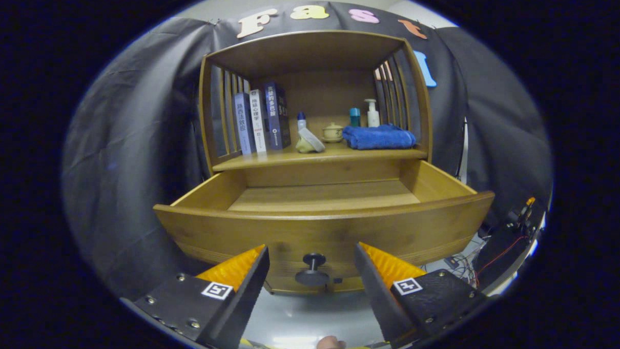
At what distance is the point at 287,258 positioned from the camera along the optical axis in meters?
0.172

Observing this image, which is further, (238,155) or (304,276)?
(238,155)

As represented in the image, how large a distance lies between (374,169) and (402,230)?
0.360m

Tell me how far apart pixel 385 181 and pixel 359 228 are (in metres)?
0.401

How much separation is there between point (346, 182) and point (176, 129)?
2.559 ft

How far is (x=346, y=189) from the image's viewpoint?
0.466 metres

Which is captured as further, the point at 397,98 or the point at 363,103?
the point at 363,103

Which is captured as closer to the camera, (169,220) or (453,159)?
(169,220)

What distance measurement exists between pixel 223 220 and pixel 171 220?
114 mm

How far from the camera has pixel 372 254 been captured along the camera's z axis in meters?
0.117

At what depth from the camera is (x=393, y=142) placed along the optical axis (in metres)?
0.381

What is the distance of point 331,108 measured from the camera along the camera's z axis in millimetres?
649

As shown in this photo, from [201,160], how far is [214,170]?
476 millimetres

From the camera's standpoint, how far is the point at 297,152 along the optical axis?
17.65 inches

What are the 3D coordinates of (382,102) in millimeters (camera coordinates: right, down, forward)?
(287, -334, 571)

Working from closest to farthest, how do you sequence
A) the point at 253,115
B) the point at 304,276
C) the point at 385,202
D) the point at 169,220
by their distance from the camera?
1. the point at 304,276
2. the point at 169,220
3. the point at 385,202
4. the point at 253,115

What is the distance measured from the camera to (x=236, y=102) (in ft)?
1.598

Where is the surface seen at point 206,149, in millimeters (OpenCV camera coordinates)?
(-259, -75, 359)

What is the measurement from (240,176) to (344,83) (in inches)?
23.12

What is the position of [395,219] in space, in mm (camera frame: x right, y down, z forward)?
(84, 49, 144)

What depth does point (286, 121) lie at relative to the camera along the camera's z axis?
0.625 m

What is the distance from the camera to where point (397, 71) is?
36.7 centimetres

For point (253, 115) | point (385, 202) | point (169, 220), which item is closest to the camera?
point (169, 220)
